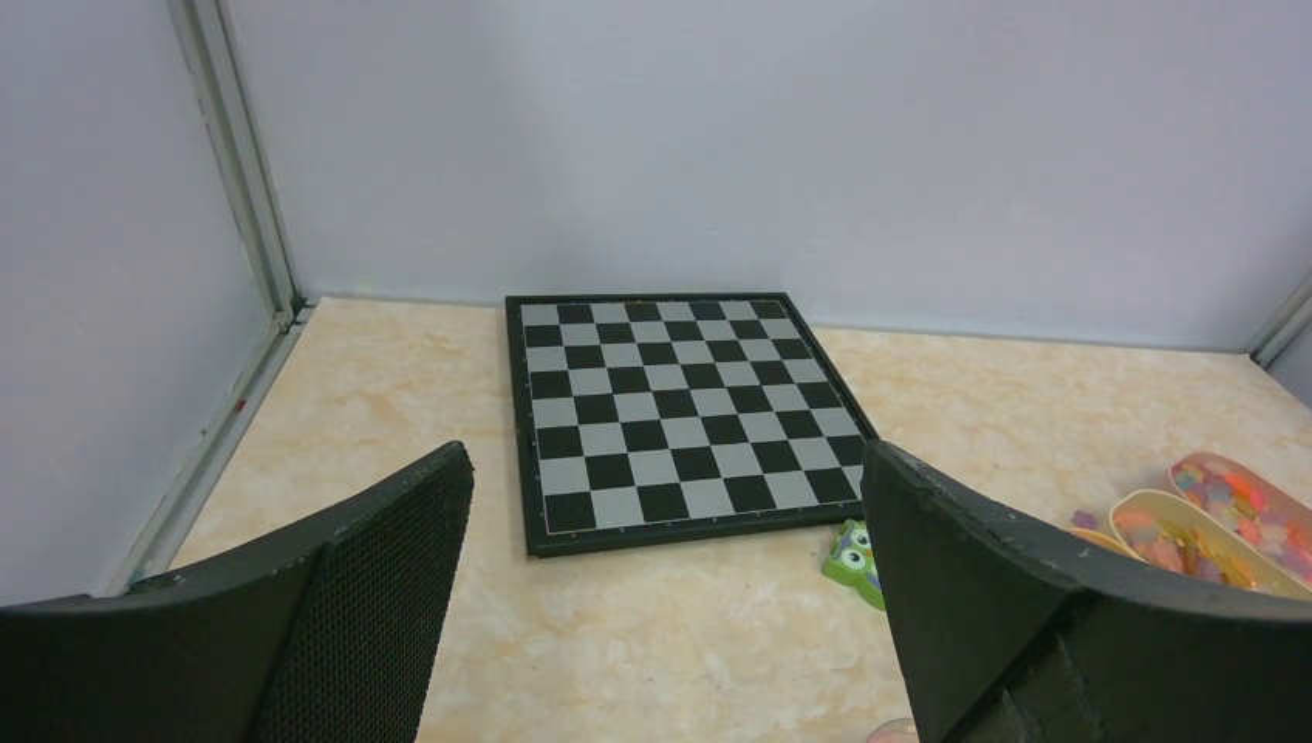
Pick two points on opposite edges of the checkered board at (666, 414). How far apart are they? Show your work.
Actual size ≈ 31.0 cm
Edges: (518, 428), (851, 398)
Apparent size = sqrt((851 - 518)^2 + (428 - 398)^2) = 334 px
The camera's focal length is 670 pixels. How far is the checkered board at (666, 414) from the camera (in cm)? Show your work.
Depth = focal length * actual size / apparent size = 670 * 31.0 / 334 = 62.2 cm
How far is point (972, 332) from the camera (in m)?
0.82
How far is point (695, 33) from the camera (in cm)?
58.7
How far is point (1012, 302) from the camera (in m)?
0.80
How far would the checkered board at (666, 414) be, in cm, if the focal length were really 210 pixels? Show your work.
Depth = focal length * actual size / apparent size = 210 * 31.0 / 334 = 19.5 cm
